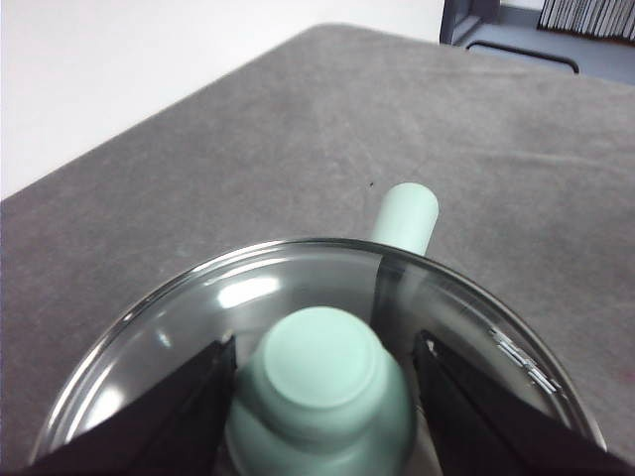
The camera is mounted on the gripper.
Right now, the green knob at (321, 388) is 0.9in from the gripper tips.
